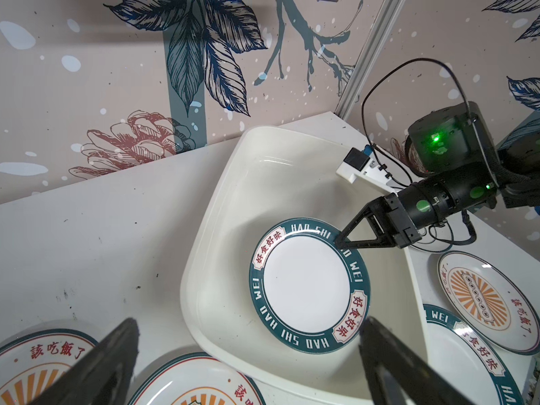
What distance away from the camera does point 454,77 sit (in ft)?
2.021

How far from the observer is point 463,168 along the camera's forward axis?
0.311 m

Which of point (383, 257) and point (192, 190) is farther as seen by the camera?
point (192, 190)

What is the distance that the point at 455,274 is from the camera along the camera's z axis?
0.516 meters

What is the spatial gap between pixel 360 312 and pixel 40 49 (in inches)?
22.91

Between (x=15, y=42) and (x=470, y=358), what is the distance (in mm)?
811

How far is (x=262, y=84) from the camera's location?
0.604m

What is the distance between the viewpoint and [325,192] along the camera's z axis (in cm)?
57.2

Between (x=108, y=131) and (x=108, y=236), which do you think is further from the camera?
(x=108, y=131)

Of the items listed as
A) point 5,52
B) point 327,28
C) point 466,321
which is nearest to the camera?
point 5,52

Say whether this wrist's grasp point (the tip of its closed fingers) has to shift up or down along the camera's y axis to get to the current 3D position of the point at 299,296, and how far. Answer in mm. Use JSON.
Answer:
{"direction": "down", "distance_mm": 80}

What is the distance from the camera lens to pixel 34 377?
247 mm

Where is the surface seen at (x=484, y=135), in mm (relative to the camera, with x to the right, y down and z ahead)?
(236, -70, 277)

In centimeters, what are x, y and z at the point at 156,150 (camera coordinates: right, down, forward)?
(-26.9, -11.5, 51.2)

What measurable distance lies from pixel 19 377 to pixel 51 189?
1.002ft

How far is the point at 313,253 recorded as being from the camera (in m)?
0.374

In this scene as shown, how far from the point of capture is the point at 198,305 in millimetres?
331

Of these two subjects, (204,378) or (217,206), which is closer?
(204,378)

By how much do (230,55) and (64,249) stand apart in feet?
1.564

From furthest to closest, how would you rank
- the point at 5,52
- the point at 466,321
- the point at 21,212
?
the point at 466,321 → the point at 21,212 → the point at 5,52

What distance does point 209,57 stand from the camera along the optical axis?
467 millimetres

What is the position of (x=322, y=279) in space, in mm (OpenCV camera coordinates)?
(78, 110, 361)

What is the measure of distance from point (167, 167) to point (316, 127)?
49.8 centimetres

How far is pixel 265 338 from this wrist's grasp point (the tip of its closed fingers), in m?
0.282

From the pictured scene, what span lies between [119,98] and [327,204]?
0.478 m

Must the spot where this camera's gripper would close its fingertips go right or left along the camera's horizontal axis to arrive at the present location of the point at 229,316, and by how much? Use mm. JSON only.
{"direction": "left", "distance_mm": 53}

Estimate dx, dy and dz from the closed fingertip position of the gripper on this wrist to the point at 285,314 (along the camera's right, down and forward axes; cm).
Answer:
(3.0, 9.9, 23.4)
